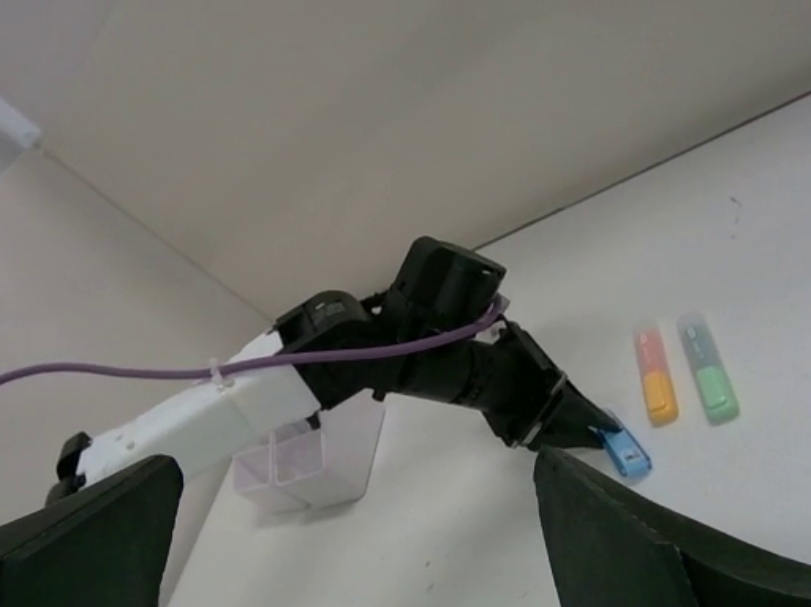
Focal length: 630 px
the blue marker at (629, 457) lateral side vs the fingertips = Right.
jaw tip to the green marker at (716, 394) distance = 17.3 in.
sensor-to-blue marker at (629, 457) distance = 20.4 in.
